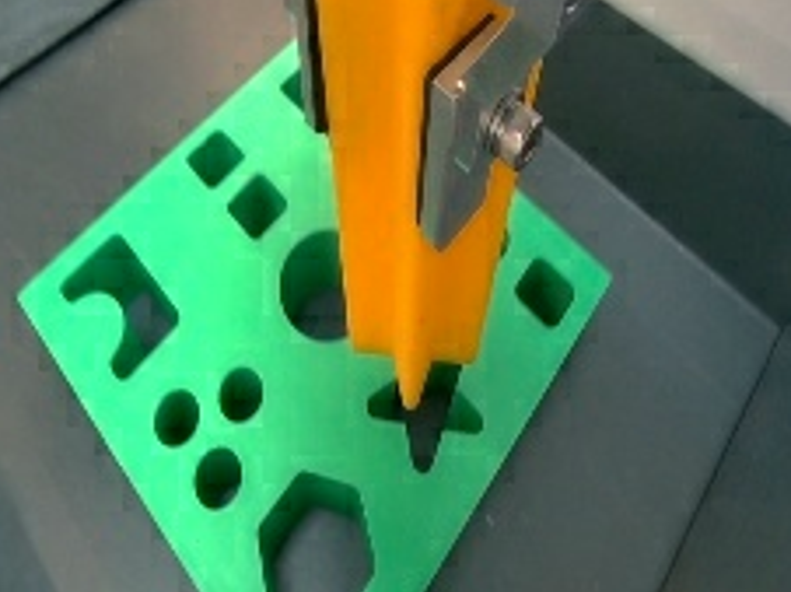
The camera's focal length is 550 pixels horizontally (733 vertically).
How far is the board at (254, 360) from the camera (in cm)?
27.3
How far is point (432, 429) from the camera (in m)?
0.31
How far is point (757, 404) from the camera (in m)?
0.31
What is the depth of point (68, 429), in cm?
31.2
